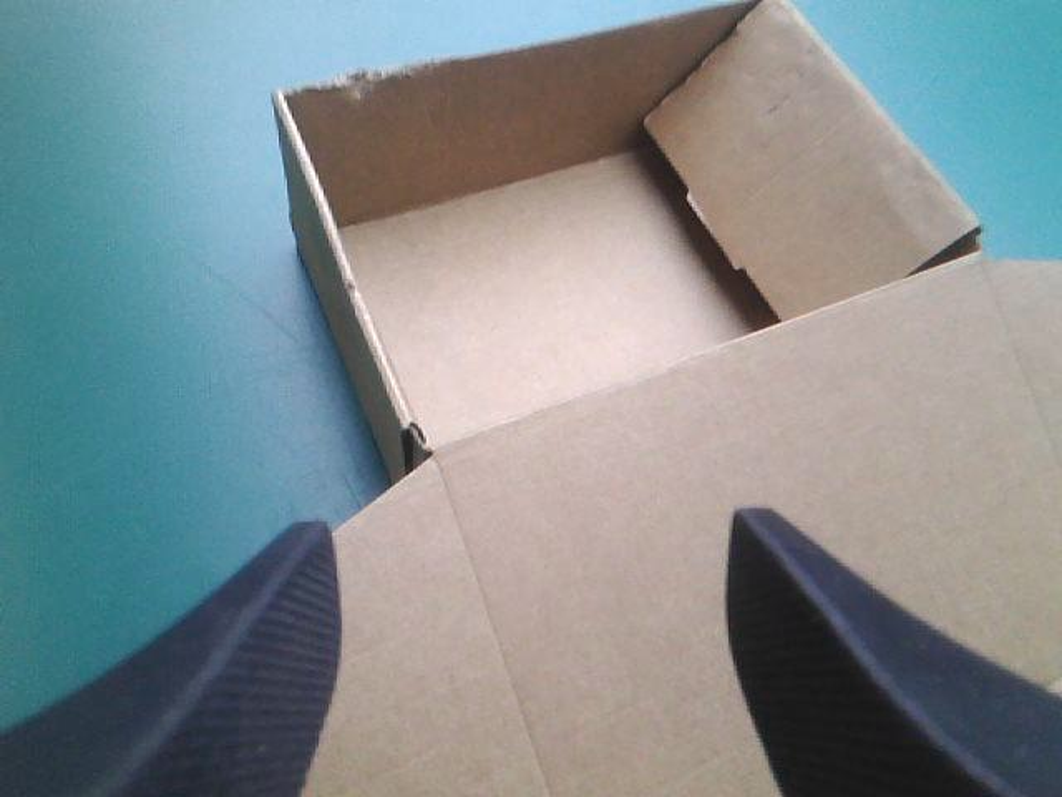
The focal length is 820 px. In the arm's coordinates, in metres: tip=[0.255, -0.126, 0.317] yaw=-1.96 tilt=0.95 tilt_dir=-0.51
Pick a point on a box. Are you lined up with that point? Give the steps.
Box: at (540, 224)
Spot straight below the gripper: (438, 776)
Offset right in the image ≈ 0.050 m
Offset up in the image ≈ 0.284 m
Image right, in the arm's axes = (cos(yaw), sin(yaw)) = (cos(-1.96), sin(-1.96)) = (-0.379, -0.925)
Image up, in the arm's axes = (-sin(yaw), cos(yaw)) = (0.925, -0.379)
Move = offset right · image right + offset up · image up = 0.050 · (-0.379, -0.925) + 0.284 · (0.925, -0.379) = (0.244, -0.154) m
Goal = tip + move = (0.255, -0.126) + (0.244, -0.154) = (0.499, -0.280) m
Length of the move = √(0.244² + (-0.154)²) = 0.289 m
Lined up (within 0.02 m)? 0.289 ≥ 0.02, so no
